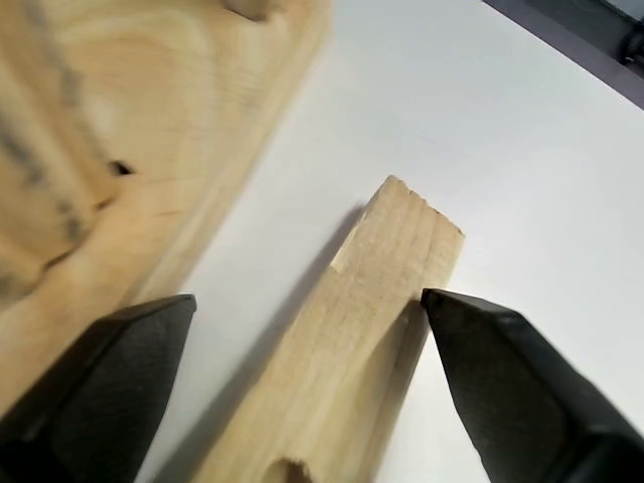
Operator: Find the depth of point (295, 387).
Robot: 0.080 m
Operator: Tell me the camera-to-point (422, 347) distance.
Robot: 0.097 m
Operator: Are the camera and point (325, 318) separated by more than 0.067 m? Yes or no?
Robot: yes
